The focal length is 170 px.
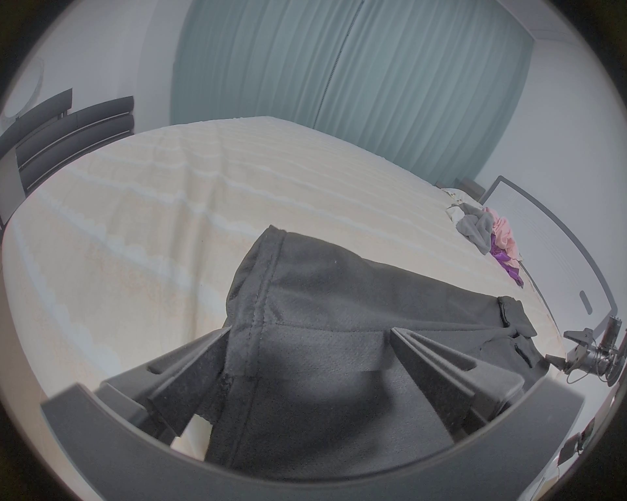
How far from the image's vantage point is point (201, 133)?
0.351m

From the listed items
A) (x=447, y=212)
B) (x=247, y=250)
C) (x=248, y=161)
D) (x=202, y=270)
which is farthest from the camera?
(x=447, y=212)

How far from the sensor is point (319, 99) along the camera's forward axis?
3.682 ft

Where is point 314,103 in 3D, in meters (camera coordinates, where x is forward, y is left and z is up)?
(1.146, -0.015, 1.236)

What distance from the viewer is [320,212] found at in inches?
8.81

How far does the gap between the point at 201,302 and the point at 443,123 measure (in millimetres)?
1976

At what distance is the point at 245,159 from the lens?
0.282 m

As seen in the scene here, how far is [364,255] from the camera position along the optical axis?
19.0 cm

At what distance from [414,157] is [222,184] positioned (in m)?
1.751

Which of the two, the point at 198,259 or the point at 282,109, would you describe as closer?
the point at 198,259

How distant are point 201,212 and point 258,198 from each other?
73 millimetres

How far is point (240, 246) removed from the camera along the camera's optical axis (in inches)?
5.66

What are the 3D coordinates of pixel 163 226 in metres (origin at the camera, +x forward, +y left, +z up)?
(0.123, 0.138, 0.022)

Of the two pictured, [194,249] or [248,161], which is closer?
[194,249]

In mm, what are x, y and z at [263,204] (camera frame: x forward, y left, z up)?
(197, 60, 56)

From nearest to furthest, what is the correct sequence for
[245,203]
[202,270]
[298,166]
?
[202,270], [245,203], [298,166]

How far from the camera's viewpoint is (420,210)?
419 millimetres

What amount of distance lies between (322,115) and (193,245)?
1.586 metres

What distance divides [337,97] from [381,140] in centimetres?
53.3

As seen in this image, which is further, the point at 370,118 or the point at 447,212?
the point at 370,118

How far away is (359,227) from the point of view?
231 mm

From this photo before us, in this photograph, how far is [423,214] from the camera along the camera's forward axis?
0.404m

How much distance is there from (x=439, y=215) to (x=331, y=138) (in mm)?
746
